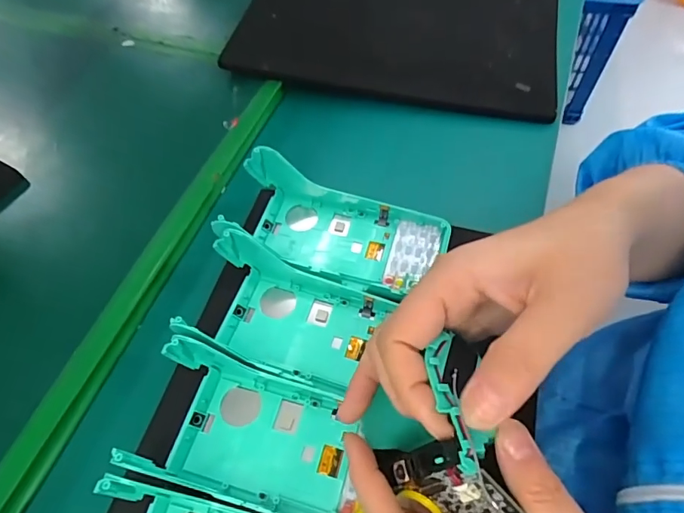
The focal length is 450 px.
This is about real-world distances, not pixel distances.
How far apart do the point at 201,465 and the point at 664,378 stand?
265mm

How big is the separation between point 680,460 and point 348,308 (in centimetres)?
20.7

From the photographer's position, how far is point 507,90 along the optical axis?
1.495 feet

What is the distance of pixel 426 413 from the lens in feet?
0.61

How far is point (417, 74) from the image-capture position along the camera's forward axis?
46.8cm

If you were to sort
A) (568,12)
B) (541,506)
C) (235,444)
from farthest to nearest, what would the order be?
(568,12) → (235,444) → (541,506)

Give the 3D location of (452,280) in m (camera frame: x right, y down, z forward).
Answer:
(0.048, 0.010, 0.196)

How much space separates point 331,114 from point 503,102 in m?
0.17

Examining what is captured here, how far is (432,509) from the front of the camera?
0.664 feet

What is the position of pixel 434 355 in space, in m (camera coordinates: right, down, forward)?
(0.041, 0.044, 0.201)

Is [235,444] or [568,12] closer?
[235,444]

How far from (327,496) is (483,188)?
1.120ft

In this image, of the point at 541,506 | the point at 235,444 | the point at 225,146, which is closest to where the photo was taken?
the point at 541,506

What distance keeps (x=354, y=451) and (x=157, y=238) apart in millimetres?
252

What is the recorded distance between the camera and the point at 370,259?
0.36m

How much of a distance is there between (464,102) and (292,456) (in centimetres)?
35.9

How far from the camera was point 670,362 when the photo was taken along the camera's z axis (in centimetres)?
22.1

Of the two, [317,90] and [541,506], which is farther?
[317,90]

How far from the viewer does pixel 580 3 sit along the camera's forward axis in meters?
0.90

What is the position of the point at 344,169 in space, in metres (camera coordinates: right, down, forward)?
(0.002, -0.096, 0.497)

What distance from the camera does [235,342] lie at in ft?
1.07

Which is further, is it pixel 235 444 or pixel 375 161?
pixel 375 161

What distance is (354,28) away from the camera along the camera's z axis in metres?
0.55
